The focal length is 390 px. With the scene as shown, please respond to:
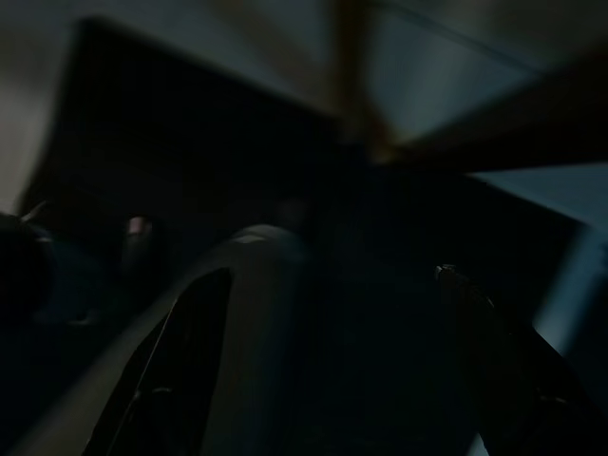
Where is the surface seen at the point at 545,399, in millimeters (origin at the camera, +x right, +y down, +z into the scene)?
(42, 31, 66)

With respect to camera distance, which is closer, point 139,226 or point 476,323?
point 476,323

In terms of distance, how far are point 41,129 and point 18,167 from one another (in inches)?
2.86

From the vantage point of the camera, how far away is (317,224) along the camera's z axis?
573mm

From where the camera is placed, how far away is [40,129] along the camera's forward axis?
2.015 ft

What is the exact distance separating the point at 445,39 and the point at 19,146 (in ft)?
2.260

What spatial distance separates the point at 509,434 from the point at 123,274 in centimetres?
58.6

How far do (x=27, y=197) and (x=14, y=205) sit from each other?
0.026 metres

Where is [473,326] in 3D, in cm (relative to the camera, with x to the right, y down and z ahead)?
(4.1, 2.5, 9.1)

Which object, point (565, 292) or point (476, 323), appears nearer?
point (476, 323)

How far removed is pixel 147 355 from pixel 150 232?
1.815 feet

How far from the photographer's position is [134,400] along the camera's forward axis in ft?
0.210

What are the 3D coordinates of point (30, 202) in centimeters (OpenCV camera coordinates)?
(-44.1, -2.9, 61.2)

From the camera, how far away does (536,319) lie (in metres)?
0.572

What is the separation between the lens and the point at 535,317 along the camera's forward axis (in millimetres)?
572

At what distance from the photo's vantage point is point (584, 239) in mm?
562

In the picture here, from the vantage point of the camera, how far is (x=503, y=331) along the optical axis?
0.263 feet

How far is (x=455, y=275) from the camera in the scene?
0.349ft

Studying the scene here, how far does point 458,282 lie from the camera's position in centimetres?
10.3

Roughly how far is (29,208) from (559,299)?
838mm
